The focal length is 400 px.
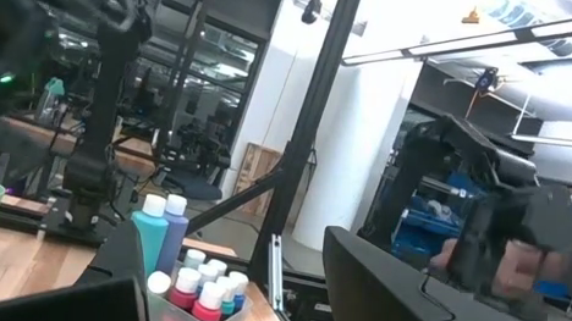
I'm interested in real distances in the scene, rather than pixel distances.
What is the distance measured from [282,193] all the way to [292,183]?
0.028 meters

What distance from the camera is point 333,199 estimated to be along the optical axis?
398.9 cm

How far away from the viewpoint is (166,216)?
1.753 ft

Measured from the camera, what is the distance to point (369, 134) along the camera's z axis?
3945mm

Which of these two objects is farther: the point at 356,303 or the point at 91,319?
the point at 356,303

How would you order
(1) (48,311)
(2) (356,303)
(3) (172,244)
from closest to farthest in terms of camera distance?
1. (1) (48,311)
2. (2) (356,303)
3. (3) (172,244)

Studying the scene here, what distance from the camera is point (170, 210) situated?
54.0 centimetres

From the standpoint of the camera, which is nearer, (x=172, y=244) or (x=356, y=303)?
(x=356, y=303)

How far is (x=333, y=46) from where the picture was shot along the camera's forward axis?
78.7 centimetres

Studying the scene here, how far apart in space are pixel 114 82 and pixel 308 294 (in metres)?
0.554

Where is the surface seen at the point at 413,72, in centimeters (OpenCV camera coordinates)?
(120.7, -83.7, 393.6)

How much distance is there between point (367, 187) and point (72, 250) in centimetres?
353.3

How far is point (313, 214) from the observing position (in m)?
4.096

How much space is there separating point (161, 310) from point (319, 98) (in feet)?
1.650

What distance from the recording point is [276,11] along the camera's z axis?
3.998 m

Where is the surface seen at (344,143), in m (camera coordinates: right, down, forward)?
(0.565, -0.166, 4.012)

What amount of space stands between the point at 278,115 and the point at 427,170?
3.541m

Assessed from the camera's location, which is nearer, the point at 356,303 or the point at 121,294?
the point at 121,294

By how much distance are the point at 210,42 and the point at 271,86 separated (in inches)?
29.28

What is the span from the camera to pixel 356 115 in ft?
13.188

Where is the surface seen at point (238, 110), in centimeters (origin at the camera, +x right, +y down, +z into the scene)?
(-48.5, -50.7, 402.2)

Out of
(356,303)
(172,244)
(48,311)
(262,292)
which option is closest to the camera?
(48,311)

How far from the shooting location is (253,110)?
4021 mm
